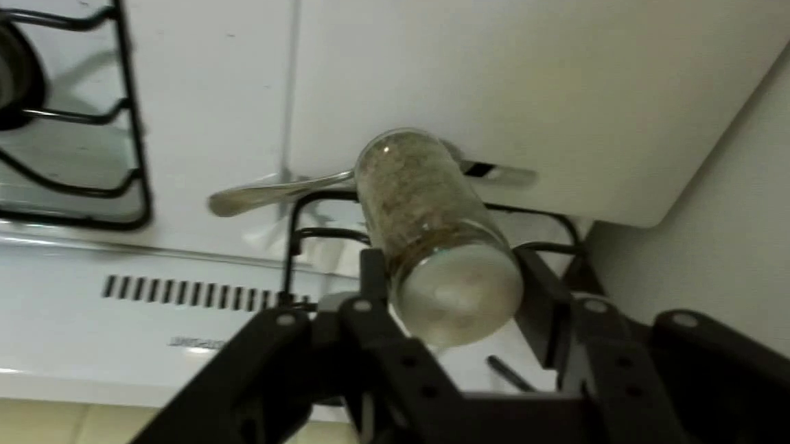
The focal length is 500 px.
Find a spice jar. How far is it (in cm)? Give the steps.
Pixel: (423, 193)
Edges: (383, 254), (490, 216)
Size in pixels = sqrt((490 - 383)^2 + (254 - 216)^2) = 114 px
True size ≈ 3.8 cm
Distance = focal length * true size / size in pixels = 500 * 3.8 / 114 = 16.7 cm
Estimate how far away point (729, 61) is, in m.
0.30
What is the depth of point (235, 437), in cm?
8.5
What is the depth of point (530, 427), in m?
0.09
